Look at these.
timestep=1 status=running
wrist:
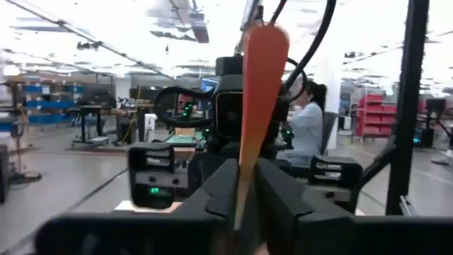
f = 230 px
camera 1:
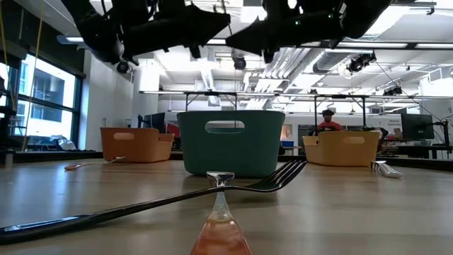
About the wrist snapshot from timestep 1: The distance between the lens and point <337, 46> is 4.80 m.
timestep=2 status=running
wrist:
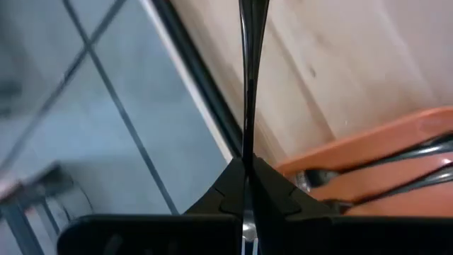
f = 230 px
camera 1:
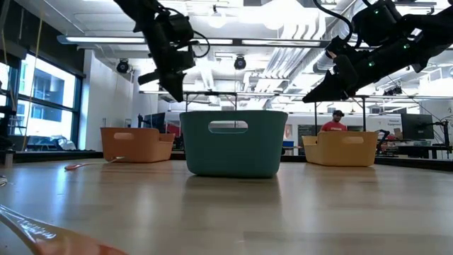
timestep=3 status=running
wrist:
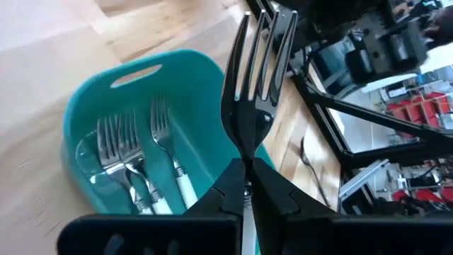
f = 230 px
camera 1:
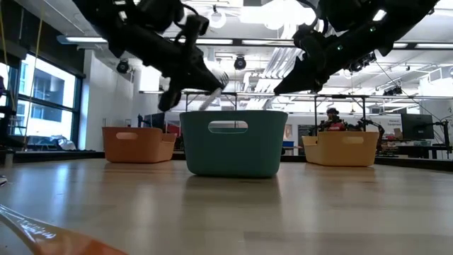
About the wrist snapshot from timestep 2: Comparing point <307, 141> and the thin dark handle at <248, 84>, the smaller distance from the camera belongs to the thin dark handle at <248, 84>.
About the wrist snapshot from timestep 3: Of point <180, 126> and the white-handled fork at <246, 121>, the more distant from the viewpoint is point <180, 126>.
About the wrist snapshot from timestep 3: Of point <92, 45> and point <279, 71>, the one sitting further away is point <92, 45>.
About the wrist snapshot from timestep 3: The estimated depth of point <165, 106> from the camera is 0.25 m.
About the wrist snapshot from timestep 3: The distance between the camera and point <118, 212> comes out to 0.19 m.
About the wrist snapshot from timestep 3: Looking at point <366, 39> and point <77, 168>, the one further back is point <366, 39>.
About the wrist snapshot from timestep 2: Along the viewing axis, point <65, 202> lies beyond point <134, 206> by 0.59 m.
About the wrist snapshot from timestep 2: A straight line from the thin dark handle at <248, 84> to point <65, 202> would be 3.37 m long.
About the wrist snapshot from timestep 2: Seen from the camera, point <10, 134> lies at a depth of 3.25 m.
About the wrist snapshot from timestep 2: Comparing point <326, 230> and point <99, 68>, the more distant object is point <99, 68>.
